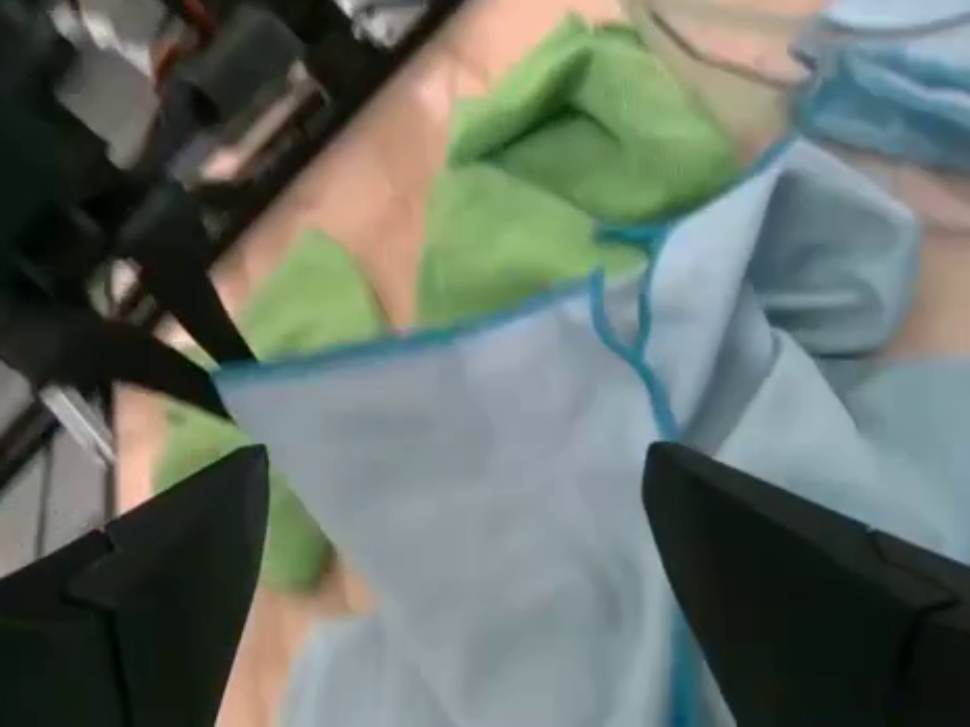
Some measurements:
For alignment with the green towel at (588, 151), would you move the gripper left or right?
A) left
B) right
B
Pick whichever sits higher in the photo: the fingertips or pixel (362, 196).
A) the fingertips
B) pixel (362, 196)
B
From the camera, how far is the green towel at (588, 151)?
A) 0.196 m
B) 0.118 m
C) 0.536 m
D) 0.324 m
D
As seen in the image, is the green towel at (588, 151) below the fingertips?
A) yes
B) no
B
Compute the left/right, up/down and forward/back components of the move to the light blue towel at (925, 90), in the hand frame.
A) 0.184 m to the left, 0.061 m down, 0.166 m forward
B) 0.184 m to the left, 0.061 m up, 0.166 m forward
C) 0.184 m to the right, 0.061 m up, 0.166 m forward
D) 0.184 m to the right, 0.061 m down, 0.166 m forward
C
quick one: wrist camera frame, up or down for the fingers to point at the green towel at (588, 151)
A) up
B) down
A
